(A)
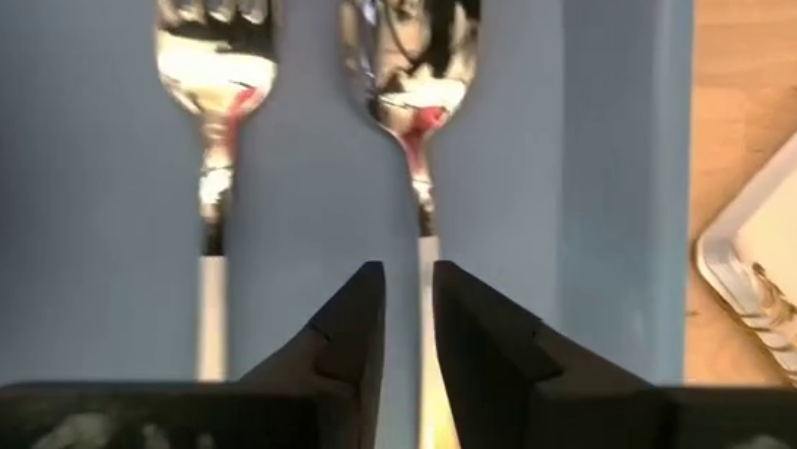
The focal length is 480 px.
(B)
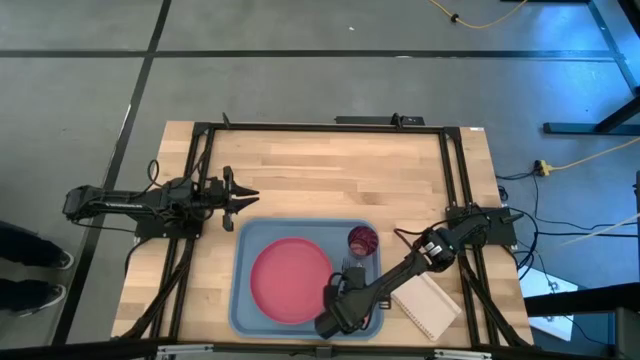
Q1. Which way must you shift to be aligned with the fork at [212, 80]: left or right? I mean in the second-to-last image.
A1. left

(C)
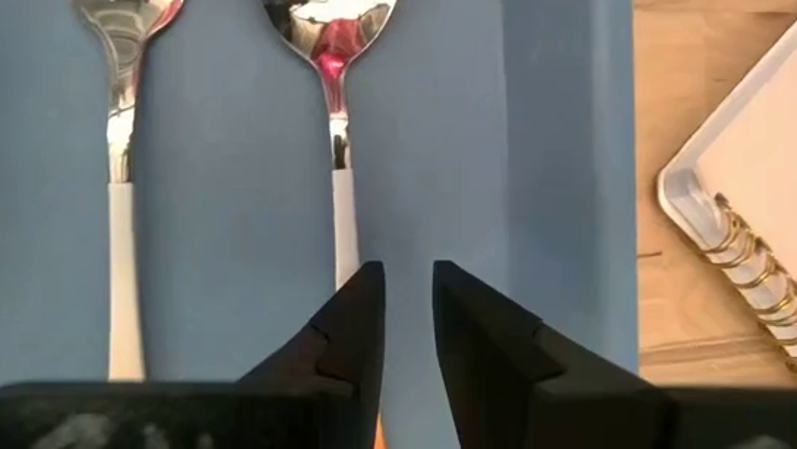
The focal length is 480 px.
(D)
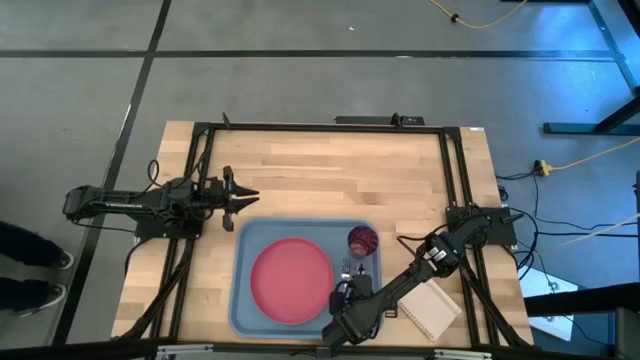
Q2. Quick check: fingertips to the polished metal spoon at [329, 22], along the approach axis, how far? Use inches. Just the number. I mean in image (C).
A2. 0.6

